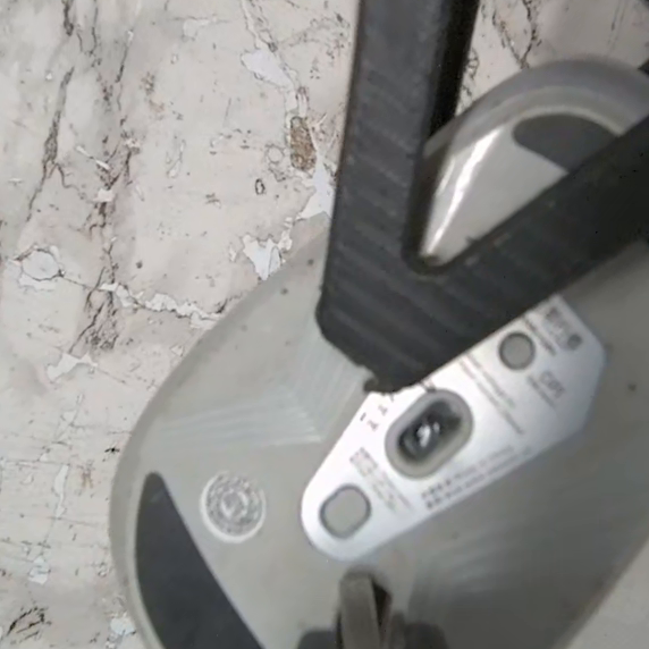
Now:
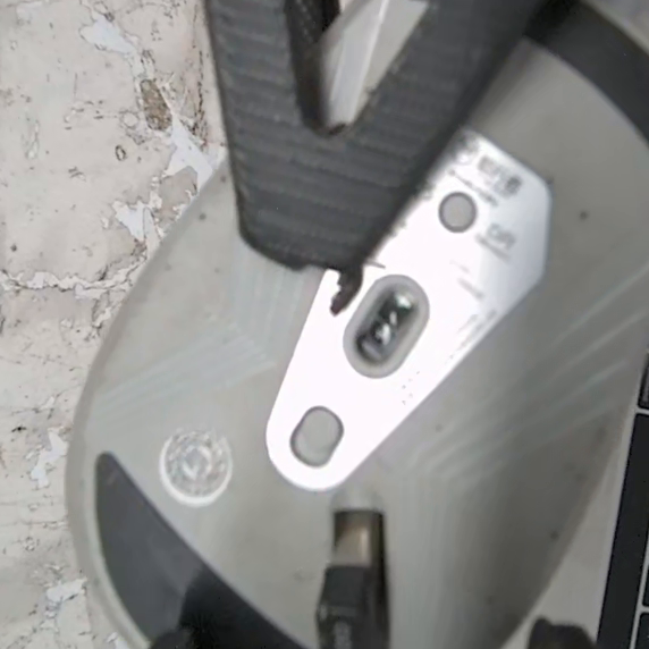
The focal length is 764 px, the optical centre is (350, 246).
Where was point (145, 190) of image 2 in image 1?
[278, 229]
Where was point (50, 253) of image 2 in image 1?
[173, 276]
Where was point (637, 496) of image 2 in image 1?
out of view
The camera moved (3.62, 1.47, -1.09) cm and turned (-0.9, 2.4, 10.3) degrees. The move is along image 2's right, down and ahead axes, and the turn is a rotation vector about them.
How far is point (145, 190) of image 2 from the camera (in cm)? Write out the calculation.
Same point in image 1: (278, 229)
Lens distortion: small
With the camera's turn undone = (278, 229) rotated by (0.9, -2.4, -10.3) degrees = (243, 233)
Parallax in x = 243 - 145 = 98 px
Pixels from centre = 243 - 350 = -107 px
Depth = (focal length · move right - pixels from centre · move ahead) / parallax = (764 · 3.62 - (-107) · (-1.09)) / 98 = (2765.68 - 116.63) / 98 = 2649.05 / 98 = 27.0 cm
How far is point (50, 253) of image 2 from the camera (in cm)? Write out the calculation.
Same point in image 1: (173, 276)
Lens distortion: small
With the camera's turn undone = (173, 276) rotated by (0.9, -2.4, -10.3) degrees = (147, 299)
Parallax in x = 147 - 50 = 97 px
Pixels from centre = 147 - 350 = -203 px
Depth = (focal length · move right - pixels from centre · move ahead) / parallax = (764 · 3.62 - (-203) · (-1.09)) / 97 = (2765.68 - 221.27) / 97 = 2544.41 / 97 = 26.2 cm
